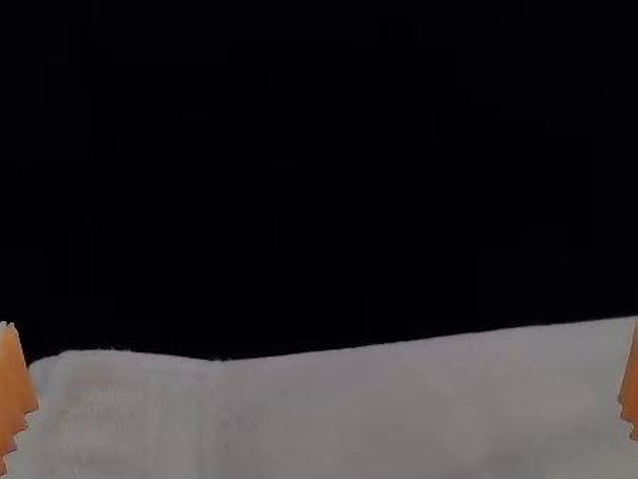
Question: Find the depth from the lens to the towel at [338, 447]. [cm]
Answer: approx. 30.8cm

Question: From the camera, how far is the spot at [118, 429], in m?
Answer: approx. 0.292m

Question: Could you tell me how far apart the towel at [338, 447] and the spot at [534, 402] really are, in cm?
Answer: approx. 9.5cm

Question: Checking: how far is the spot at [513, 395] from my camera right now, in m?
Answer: approx. 0.338m

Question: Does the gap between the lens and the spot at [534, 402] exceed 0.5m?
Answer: no

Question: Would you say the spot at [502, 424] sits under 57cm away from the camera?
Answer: yes

